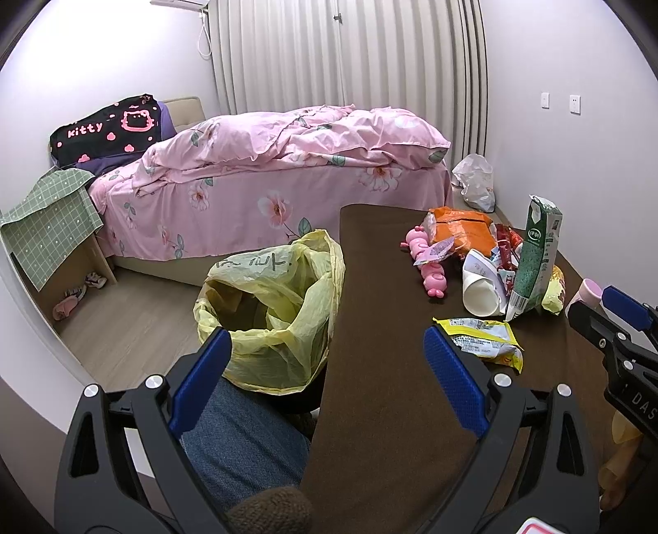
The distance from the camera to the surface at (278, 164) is 25 inches.
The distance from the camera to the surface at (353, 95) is 77 inches.
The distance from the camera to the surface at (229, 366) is 11 inches.
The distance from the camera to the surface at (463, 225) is 16 inches.
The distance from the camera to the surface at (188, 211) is 33 inches.
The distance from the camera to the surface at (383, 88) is 72 inches.
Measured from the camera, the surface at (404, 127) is 21 inches away.
